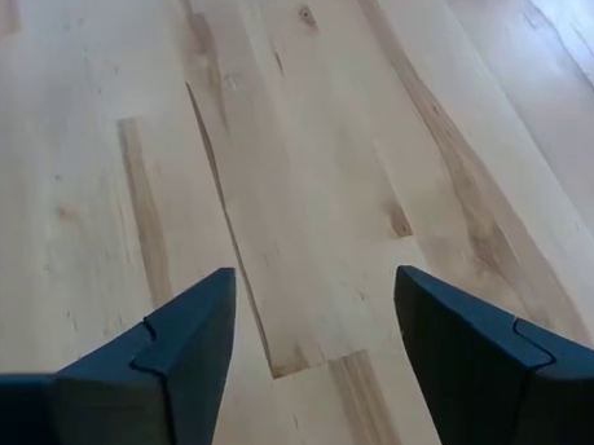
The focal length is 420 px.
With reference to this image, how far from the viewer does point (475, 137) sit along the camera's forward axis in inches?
9.33

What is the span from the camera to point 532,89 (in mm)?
251

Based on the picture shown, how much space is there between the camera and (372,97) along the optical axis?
0.244 m

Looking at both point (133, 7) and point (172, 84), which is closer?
point (172, 84)

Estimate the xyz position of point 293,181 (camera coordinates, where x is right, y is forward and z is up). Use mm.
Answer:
(-2, 222, 21)

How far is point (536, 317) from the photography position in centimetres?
20.2

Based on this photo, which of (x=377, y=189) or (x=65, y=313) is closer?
(x=65, y=313)

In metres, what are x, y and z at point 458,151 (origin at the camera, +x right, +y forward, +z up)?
(0.088, 0.233, 0.039)

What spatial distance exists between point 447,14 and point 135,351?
284 millimetres

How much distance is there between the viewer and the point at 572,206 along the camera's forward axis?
224mm

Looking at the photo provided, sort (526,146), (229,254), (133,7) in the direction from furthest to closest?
1. (133,7)
2. (526,146)
3. (229,254)

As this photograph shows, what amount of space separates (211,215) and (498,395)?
167 millimetres

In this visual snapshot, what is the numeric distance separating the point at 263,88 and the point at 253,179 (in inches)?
2.31

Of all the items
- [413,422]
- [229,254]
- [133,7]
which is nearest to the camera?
[413,422]

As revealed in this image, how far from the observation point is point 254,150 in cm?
22.7

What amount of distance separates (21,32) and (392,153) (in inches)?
9.27

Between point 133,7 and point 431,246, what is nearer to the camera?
point 431,246

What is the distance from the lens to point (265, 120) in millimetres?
235

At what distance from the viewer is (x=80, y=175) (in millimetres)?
217

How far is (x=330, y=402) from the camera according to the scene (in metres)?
0.184

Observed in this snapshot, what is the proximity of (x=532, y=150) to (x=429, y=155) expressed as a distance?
0.059m

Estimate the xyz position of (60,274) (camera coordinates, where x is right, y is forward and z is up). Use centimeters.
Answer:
(-11.3, 19.8, -2.5)

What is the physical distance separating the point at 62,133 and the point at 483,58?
9.82 inches
